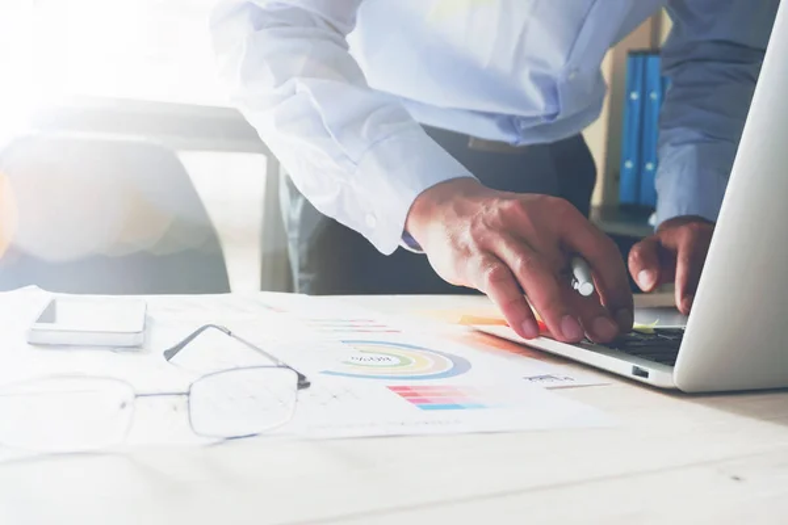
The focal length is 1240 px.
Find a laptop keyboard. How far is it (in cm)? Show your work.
Pixel: (652, 344)
Opposite edges: (606, 344), (680, 344)
Apparent size = 680 − 606 = 74 px
Physical size ≈ 6.5 cm
Depth = focal length × physical size / apparent size = 1240 × 6.5 / 74 = 108.9 cm
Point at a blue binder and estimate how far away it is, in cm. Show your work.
Pixel: (650, 130)
Opposite edges: (646, 206), (654, 53)
Apparent size = √((654 − 646)² + (206 − 53)²) = 153 px
Physical size ≈ 30.3 cm
Depth = focal length × physical size / apparent size = 1240 × 30.3 / 153 = 245.6 cm
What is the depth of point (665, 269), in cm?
139.0
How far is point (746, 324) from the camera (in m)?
0.926
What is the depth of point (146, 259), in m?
1.784
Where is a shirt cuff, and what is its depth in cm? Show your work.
Pixel: (397, 185)
Opposite edges: (364, 235), (428, 137)
Apparent size = √((428 − 364)² + (235 − 137)²) = 117 px
Physical size ≈ 12.4 cm
Depth = focal length × physical size / apparent size = 1240 × 12.4 / 117 = 131.4 cm
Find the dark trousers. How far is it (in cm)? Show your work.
Pixel: (403, 268)
Opposite edges: (290, 268), (590, 155)
Apparent size = √((590 − 290)² + (268 − 155)²) = 321 px
Physical size ≈ 46.3 cm
Depth = focal length × physical size / apparent size = 1240 × 46.3 / 321 = 178.9 cm
